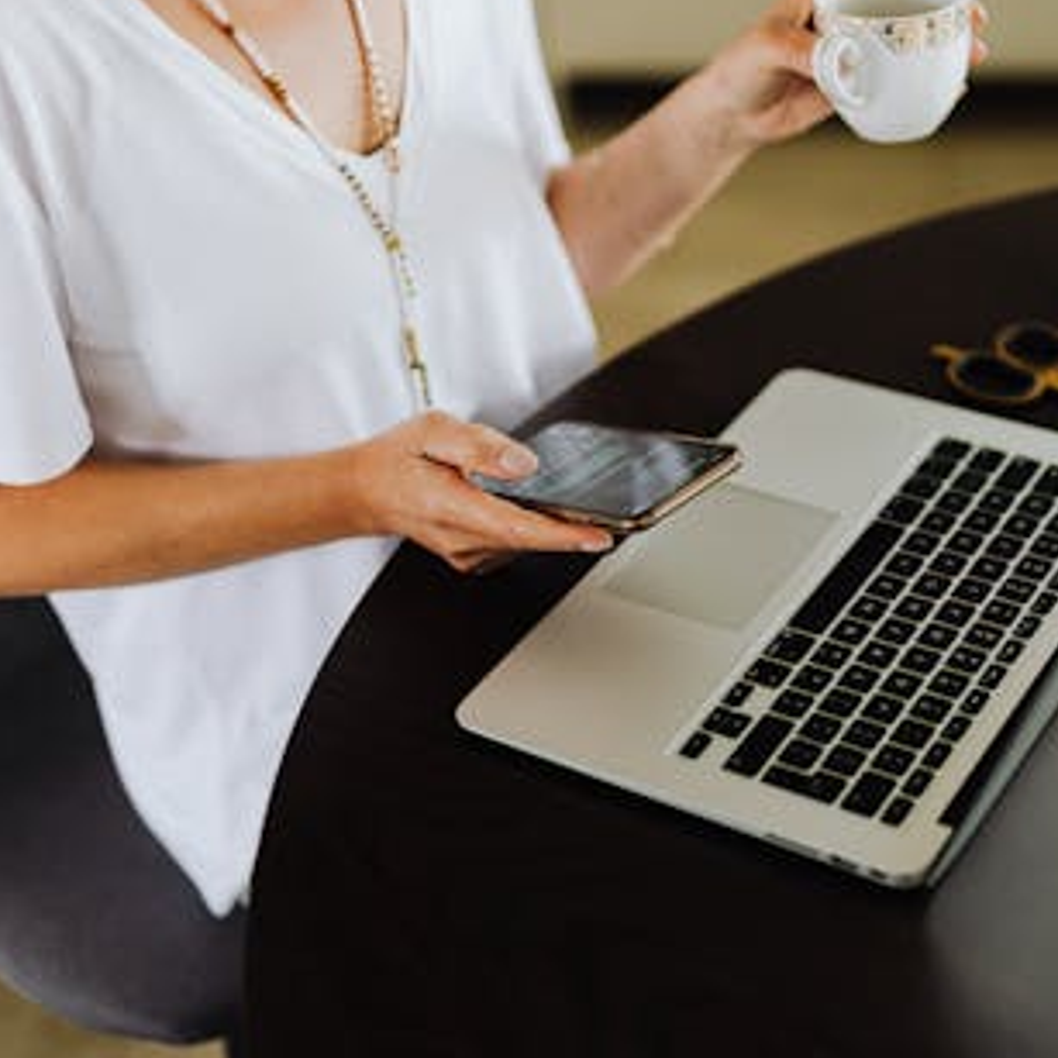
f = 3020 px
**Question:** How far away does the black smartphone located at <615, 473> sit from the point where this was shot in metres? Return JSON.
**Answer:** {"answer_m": 1.29}

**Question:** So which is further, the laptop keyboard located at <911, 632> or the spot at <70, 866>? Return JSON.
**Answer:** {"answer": "spot at <70, 866>"}

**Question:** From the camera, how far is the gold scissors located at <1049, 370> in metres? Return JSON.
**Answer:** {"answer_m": 1.45}

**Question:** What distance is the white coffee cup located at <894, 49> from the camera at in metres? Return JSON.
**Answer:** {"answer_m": 1.34}

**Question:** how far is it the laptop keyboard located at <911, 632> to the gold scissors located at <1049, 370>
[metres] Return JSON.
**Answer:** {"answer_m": 0.22}

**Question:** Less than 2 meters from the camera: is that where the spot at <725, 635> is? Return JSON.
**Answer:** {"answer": true}

